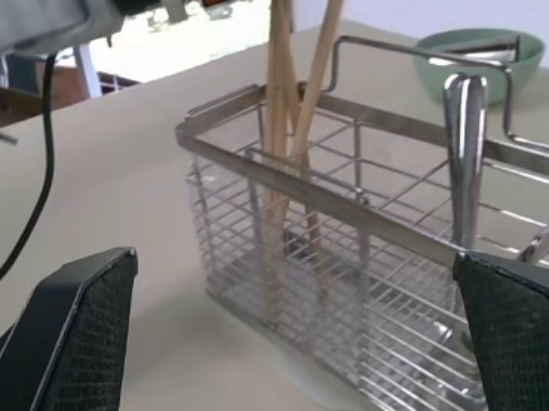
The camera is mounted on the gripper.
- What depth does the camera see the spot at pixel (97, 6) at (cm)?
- 27.9 cm
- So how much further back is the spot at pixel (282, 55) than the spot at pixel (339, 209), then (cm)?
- 7.5 cm
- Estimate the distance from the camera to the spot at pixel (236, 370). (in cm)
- 35.3 cm
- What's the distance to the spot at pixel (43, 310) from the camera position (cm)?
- 6.8 cm
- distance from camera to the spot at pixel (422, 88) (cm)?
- 70.9 cm
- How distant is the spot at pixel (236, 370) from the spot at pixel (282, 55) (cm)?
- 18.6 cm
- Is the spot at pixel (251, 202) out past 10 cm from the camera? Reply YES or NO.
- YES
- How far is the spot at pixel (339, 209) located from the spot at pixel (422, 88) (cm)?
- 50.1 cm
